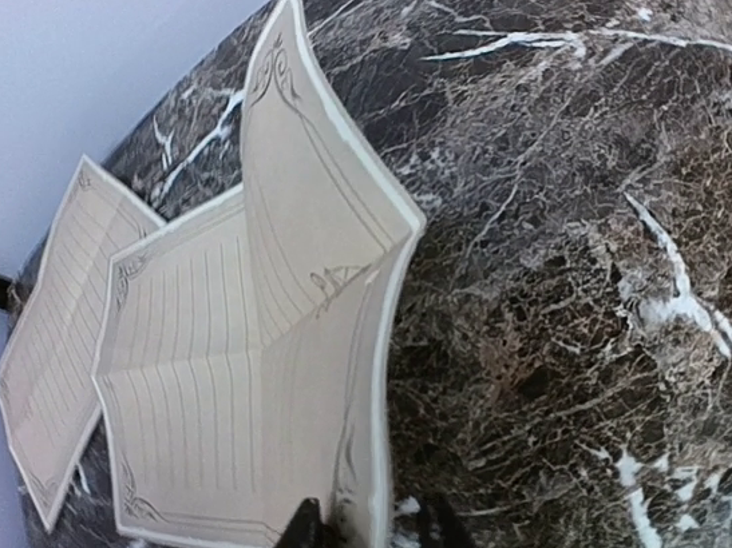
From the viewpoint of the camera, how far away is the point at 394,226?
0.111 m

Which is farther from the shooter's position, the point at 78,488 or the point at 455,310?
the point at 78,488

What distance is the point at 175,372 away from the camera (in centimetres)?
22.8

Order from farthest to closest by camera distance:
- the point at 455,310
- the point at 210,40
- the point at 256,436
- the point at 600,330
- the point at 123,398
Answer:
the point at 210,40 > the point at 123,398 > the point at 256,436 > the point at 455,310 > the point at 600,330

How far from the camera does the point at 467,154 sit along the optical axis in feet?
0.615

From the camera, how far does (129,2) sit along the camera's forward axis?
28.7cm

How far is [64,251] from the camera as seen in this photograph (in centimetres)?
32.5

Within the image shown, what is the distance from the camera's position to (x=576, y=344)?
146 mm

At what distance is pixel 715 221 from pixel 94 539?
0.373 metres

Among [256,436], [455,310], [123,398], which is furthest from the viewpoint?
[123,398]

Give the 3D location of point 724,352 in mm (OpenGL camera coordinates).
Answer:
(119, -26, -119)

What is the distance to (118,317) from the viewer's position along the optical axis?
0.265 metres

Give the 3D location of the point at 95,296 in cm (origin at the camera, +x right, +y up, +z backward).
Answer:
(-19.2, -1.6, -28.8)

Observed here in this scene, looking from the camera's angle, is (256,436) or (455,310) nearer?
(455,310)

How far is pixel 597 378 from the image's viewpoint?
13.8 centimetres

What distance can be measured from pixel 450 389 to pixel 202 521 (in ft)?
0.460

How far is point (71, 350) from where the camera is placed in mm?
290

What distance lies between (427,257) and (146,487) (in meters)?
0.196

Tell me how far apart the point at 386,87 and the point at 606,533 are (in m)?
0.218

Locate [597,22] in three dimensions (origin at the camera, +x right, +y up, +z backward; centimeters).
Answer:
(11.0, 11.9, -17.6)

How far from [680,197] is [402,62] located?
151 mm

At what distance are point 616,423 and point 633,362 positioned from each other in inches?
0.82
